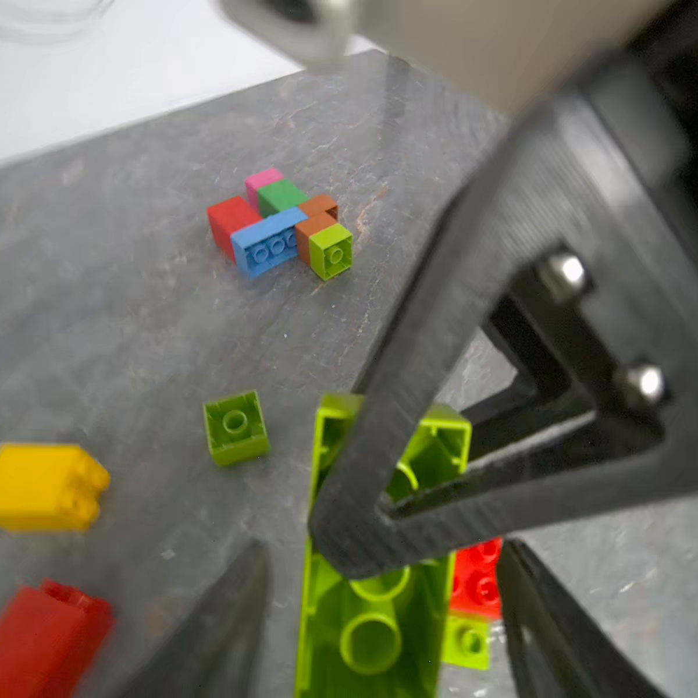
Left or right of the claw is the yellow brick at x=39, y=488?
left
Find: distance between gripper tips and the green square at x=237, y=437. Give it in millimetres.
approx. 162 mm
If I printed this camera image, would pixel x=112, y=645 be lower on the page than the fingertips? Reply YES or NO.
YES
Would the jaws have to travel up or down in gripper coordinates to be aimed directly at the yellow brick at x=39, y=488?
down
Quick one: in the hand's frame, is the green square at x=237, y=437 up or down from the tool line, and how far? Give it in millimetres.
down: 60 mm
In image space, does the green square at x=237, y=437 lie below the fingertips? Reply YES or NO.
NO
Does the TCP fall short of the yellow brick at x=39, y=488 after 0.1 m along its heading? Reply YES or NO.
NO
